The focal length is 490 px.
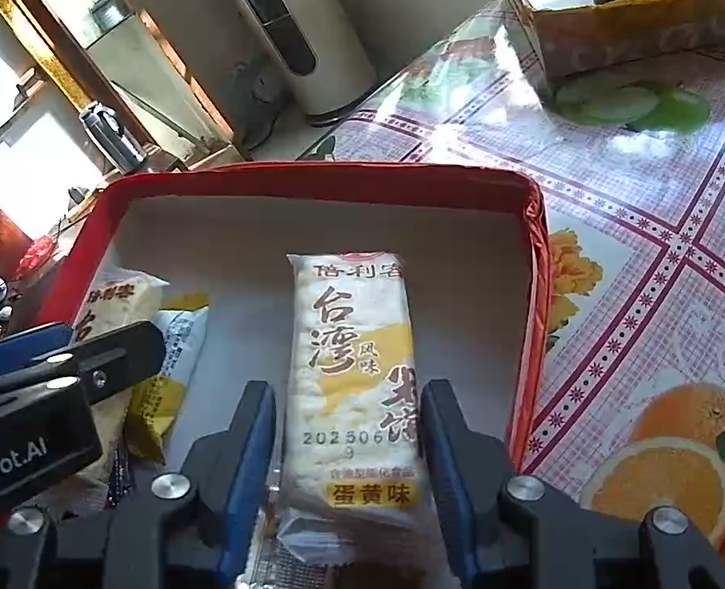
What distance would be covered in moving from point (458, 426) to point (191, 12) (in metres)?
1.992

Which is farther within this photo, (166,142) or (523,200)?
(166,142)

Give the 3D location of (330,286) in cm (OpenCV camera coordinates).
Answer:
(-0.8, -0.2, 12.9)

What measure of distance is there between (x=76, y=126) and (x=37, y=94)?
21.4 cm

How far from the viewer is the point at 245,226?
191mm

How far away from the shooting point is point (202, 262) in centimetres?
19.6

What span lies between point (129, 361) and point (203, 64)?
1945 mm

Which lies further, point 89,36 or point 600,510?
point 89,36

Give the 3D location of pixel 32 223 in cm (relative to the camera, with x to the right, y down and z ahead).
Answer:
(-131.9, -27.1, 164.1)

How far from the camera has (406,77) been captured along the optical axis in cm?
26.6

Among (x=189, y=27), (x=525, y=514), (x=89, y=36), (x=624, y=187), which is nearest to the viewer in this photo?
(x=525, y=514)

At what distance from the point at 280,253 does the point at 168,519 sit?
0.408 ft

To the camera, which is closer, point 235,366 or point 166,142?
point 235,366

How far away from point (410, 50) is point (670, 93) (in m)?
1.830

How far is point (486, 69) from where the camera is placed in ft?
0.777

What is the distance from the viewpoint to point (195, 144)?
6.274 feet

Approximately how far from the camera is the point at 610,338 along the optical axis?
0.134m

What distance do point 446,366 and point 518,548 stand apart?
0.249 feet

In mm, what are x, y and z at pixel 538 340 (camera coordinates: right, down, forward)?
(42, 11, 112)

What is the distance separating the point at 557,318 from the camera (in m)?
0.143

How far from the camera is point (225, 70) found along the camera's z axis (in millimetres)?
1817

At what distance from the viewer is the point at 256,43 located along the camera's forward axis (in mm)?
1836

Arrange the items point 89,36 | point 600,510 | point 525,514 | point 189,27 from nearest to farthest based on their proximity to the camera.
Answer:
point 525,514
point 600,510
point 89,36
point 189,27
